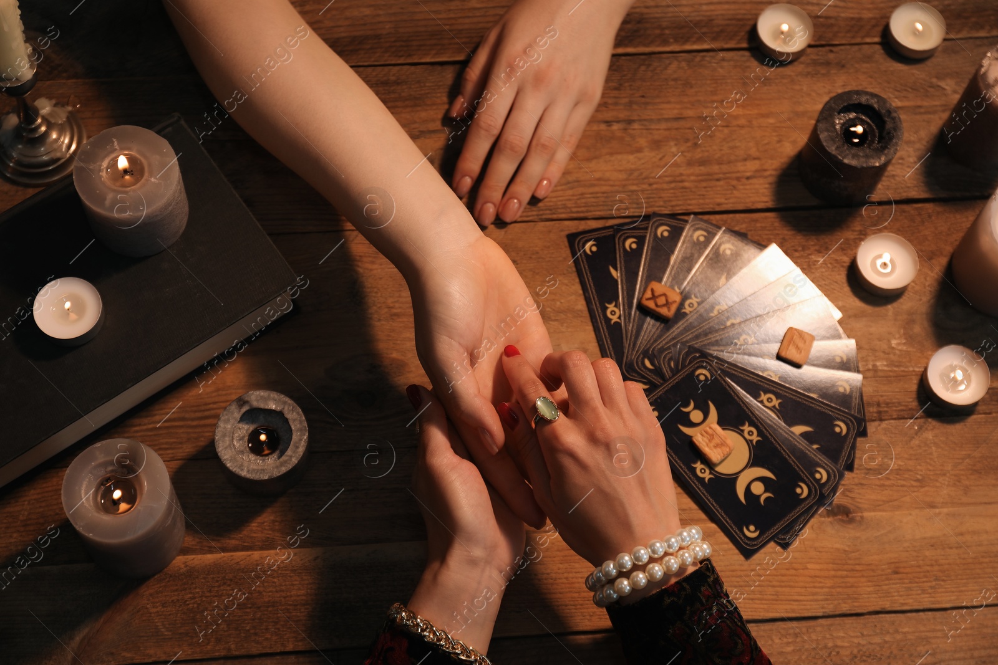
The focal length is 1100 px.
Compute the depth of the tarot card located at [743, 472] in camera coordinates.
About 68.8 centimeters.
Which is nearer to us in this shot, the white pillar candle located at [124, 508] or the stone candle holder located at [851, 146]?
The white pillar candle.
what is distance of the pearl bracelet located at [654, 571] to the camera
About 60.6 centimeters.
hey which is further back, the spot at [155, 49] or the spot at [58, 298]
The spot at [155, 49].
Which is the more distant of the spot at [106, 58] and the spot at [544, 413]?
The spot at [106, 58].
